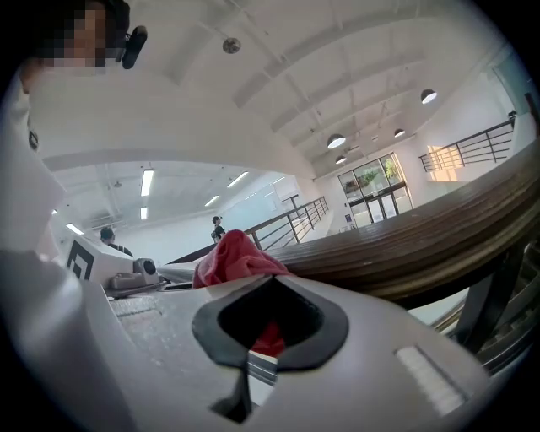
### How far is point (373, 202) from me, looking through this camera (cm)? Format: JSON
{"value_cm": 593.4}

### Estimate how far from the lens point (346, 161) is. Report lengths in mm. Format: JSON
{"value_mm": 6001}

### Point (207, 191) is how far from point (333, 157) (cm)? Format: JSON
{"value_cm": 701.1}

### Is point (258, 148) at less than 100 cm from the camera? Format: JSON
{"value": false}

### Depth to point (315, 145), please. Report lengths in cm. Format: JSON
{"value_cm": 532.4}

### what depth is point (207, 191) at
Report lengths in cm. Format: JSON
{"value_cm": 619.9}

